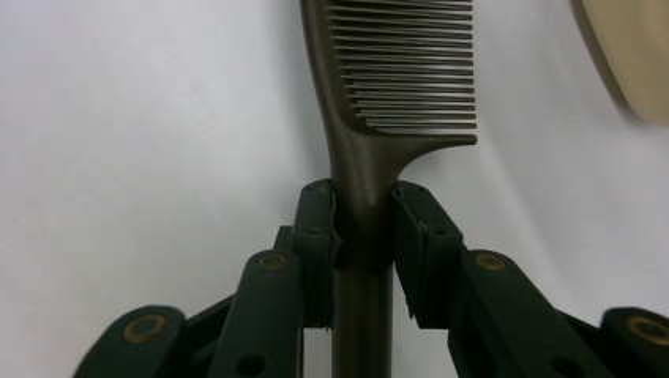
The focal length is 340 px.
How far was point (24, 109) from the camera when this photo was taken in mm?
104

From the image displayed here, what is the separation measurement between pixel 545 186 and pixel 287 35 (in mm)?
106

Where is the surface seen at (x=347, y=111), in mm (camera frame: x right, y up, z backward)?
(3, 19, -82)

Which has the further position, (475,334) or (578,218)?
(578,218)

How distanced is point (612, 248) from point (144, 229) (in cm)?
17.1

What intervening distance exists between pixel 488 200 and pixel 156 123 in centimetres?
11.6

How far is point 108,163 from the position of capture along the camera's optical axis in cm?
10.9

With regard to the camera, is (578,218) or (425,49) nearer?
(425,49)

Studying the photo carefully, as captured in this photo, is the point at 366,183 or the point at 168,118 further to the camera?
the point at 168,118

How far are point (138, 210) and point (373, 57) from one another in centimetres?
8.8

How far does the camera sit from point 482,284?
61 millimetres

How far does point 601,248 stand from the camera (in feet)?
0.428

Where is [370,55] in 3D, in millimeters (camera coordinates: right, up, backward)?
(9, 32, -82)

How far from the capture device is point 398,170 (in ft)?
0.281

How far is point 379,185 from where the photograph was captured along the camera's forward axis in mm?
85

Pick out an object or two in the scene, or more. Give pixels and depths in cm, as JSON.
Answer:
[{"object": "comb", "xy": [371, 158], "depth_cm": 8.3}]

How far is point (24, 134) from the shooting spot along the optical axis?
0.105 metres

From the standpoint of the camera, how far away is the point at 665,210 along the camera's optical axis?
0.432ft
